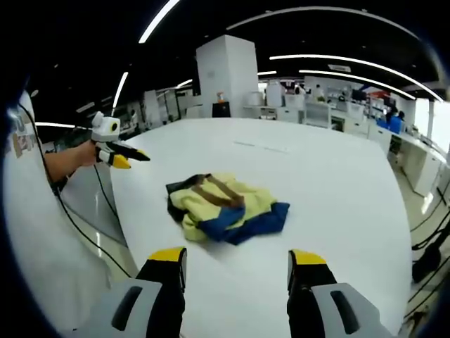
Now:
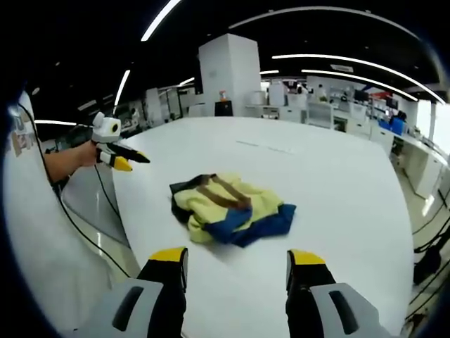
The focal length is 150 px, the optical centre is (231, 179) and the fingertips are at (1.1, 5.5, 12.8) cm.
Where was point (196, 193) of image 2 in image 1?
[191, 193]
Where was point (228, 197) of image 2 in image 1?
[222, 196]
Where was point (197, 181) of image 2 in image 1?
[192, 181]
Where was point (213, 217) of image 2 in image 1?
[206, 215]
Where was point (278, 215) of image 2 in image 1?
[270, 213]
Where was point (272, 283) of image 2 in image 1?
[267, 281]
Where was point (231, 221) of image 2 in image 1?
[224, 219]
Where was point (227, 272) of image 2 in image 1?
[221, 270]
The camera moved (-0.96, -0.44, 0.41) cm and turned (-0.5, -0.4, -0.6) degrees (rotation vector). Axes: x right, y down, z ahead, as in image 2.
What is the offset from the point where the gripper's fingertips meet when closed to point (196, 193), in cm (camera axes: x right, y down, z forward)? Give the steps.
Same point in image 1: (191, 193)
Lens distortion: small
Without the rotation = (191, 193) rotated by (0.5, 0.4, 0.6) degrees = (192, 191)
Shift in x = 192 - 196 = -4 px, too small to triangulate
Depth by eye ≈ 28.0 cm
Right of the camera ≈ -6.8 cm
Down from the camera ≈ 2.7 cm
From the fingertips = (right, down, depth) - fingertips = (-6.8, 2.7, 28.0) - (1.1, 5.5, 12.8) = (-7.9, -2.8, 15.2) cm
If I closed now, would that point be between the fingertips? no
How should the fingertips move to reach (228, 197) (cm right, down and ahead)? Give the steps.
Same point in image 1: (222, 196)
Lens distortion: small
Without the rotation = (222, 196) rotated by (0.5, 0.4, 0.6) degrees = (223, 195)
Shift in x = 223 - 228 = -5 px, too small to triangulate
Depth by eye ≈ 28.0 cm
Right of the camera = (x - centre x) × depth / focal length = (228 - 231) × 28.0 / 150 = -0.6 cm
Down from the camera = (y - centre y) × depth / focal length = (197 - 179) × 28.0 / 150 = 3.4 cm
From the fingertips = (right, down, depth) - fingertips = (-0.6, 3.4, 28.0) - (1.1, 5.5, 12.8) = (-1.7, -2.1, 15.2) cm
If I closed now, would that point be between the fingertips? no
